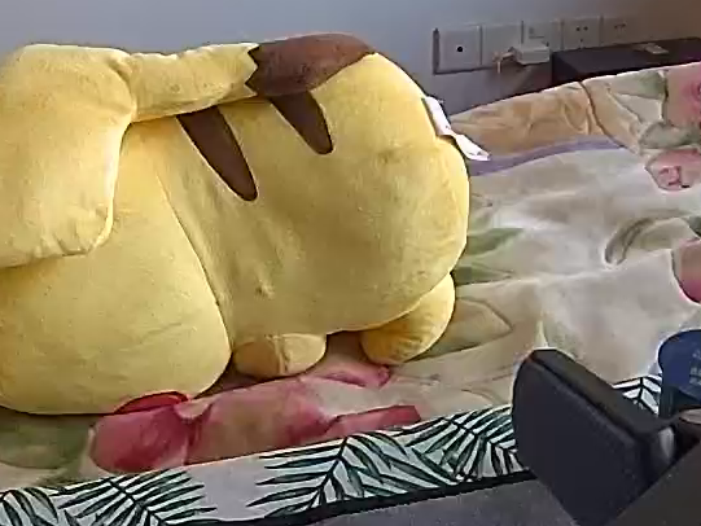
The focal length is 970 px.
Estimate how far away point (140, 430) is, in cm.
57.1
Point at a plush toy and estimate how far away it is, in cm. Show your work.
Pixel: (117, 228)
Edge pixels: (130, 54), (142, 394)
Size in the image = sqrt((142 - 130)^2 + (394 - 54)^2) = 340 px
True size ≈ 21.1 cm
Distance from the camera = focal length * true size / size in the image = 970 * 21.1 / 340 = 60.2 cm
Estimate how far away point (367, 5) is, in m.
1.627
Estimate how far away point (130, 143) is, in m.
0.594
